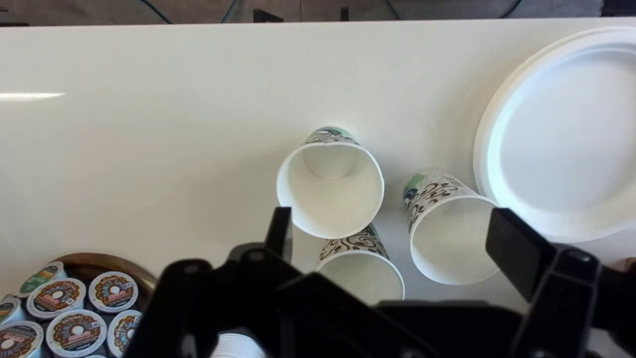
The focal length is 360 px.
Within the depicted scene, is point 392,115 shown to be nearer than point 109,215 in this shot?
Yes

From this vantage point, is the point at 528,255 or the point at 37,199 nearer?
the point at 528,255

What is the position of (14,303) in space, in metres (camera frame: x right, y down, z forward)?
(-0.309, 0.124, 0.369)

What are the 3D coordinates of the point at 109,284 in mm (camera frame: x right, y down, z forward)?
(-239, 118, 415)

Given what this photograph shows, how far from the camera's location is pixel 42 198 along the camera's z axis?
0.437 meters

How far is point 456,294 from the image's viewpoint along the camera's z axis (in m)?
0.463

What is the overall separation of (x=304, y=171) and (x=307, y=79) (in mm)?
100

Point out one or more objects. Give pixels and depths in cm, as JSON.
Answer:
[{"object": "white round plate", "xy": [571, 144], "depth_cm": 38.9}]

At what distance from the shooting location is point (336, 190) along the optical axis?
0.401 meters

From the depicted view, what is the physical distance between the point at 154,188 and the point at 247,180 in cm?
11.0

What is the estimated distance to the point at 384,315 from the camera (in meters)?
0.081

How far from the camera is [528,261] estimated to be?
12.9cm

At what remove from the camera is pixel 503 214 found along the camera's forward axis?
5.78 inches

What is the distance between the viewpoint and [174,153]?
41.0 cm

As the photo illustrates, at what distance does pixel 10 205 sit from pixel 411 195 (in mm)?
473

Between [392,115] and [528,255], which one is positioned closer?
[528,255]

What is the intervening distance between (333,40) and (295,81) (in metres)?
0.055

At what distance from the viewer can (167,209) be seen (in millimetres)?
435
